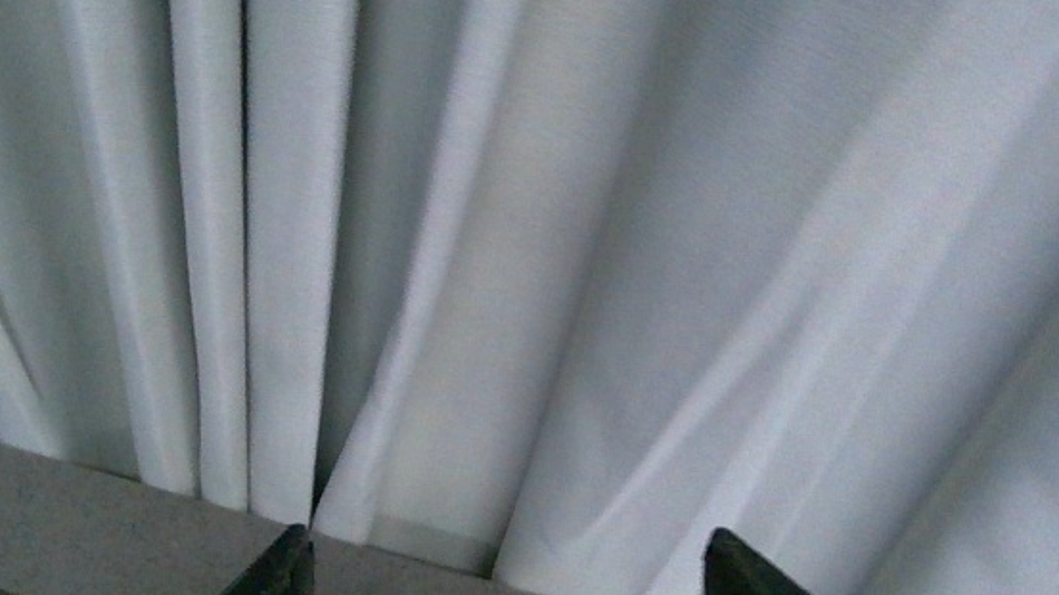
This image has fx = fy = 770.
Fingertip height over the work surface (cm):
26.3
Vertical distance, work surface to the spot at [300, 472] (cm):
4.8
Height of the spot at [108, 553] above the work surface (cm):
0.0
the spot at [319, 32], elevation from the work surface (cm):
27.9
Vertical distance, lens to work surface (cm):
33.8
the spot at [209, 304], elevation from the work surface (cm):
15.1
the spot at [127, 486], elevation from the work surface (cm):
0.0
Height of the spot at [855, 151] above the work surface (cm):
27.9
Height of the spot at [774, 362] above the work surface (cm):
19.9
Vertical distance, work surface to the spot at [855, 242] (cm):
24.9
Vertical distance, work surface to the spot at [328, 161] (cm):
23.1
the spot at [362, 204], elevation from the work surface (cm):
21.0
